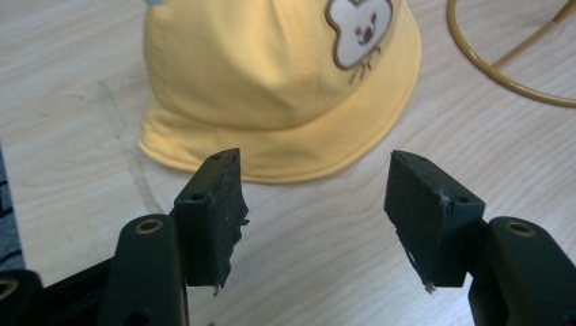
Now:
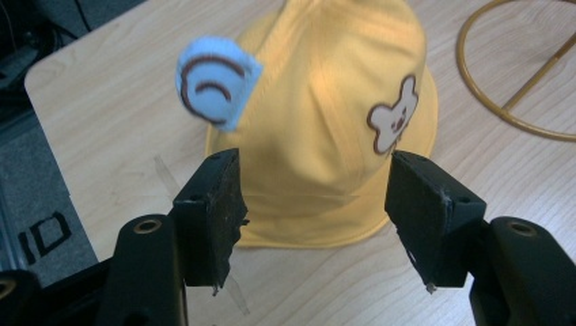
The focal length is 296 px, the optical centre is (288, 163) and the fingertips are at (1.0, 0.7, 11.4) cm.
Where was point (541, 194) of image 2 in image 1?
[526, 157]
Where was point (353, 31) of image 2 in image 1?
out of view
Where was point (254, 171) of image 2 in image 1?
[183, 62]
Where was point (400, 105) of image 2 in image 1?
[367, 5]
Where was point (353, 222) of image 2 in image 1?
[309, 152]
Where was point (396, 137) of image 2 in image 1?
[363, 54]
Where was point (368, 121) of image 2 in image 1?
[327, 14]
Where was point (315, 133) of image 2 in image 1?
[261, 20]
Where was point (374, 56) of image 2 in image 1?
out of view
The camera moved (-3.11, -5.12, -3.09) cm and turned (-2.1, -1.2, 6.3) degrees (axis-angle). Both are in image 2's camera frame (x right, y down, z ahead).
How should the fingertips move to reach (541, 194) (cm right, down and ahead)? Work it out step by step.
Same point in image 1: (526, 157)
Lens distortion: small
With the camera's turn undone = (526, 157) rotated by (2.1, 1.2, -6.3) degrees = (534, 119)
Shift in y = 119 - 194 = -75 px
Pixels from centre = 119 - 163 = -44 px
Depth = (focal length · move down - pixels from centre · move ahead) / shift = (296 · (-5.12) - (-44) · (-3.09)) / (-75) = (-1515.52 - 135.96) / (-75) = -1651.48 / (-75) = 22.0 cm
Right of the camera ≈ 19.0 cm
Down from the camera ≈ 2.4 cm
From the fingertips = (right, down, depth) - fingertips = (19.0, 2.4, 22.0) - (1.0, 0.7, 11.4) = (18.0, 1.7, 10.6) cm
Would the fingertips close on that exact spot? no
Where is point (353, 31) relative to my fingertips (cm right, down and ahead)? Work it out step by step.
Same point in image 1: out of view, so can't triangulate
Estimated depth ≈ 16.0 cm
Right of the camera = (x - centre x) · depth / focal length = (353 - 288) · 16.0 / 296 = 3.5 cm
Down from the camera = (y - centre y) · depth / focal length = (31 - 163) · 16.0 / 296 = -7.1 cm
From the fingertips = (right, down, depth) - fingertips = (3.5, -7.1, 16.0) - (1.0, 0.7, 11.4) = (2.5, -7.8, 4.6) cm
Would the fingertips close on that exact spot? no
